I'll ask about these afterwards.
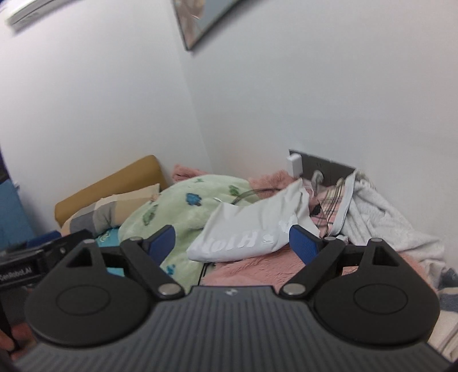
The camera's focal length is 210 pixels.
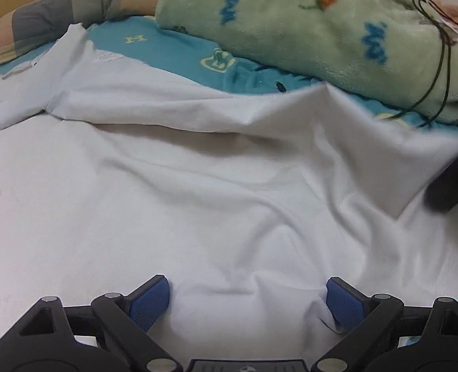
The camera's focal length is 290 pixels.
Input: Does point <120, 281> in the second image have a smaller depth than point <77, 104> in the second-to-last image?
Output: yes
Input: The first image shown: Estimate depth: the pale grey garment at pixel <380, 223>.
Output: 321 millimeters
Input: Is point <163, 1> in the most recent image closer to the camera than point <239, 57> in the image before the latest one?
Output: yes
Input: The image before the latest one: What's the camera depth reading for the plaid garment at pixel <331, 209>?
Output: 377 millimeters
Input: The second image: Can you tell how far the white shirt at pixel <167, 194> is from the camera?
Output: 194 millimeters
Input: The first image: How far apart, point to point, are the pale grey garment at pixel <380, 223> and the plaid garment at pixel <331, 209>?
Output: 104 millimeters
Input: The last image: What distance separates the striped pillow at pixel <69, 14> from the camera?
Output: 538 millimeters
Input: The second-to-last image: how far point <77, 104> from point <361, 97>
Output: 1486 millimeters
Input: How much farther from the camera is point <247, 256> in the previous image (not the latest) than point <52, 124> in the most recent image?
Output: 97 millimeters
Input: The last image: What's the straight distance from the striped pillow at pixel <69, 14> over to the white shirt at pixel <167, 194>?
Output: 650 millimeters
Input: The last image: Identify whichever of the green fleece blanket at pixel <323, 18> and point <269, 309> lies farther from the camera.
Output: the green fleece blanket at pixel <323, 18>
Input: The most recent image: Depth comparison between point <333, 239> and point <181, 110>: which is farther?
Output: point <181, 110>
